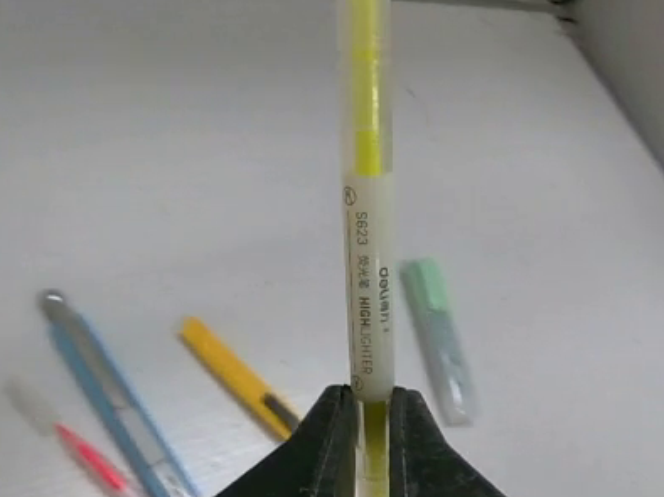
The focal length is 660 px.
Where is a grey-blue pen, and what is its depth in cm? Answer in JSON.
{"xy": [86, 358], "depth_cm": 33.9}
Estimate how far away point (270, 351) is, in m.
0.391
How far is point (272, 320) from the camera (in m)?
0.402
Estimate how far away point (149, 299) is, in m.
0.375
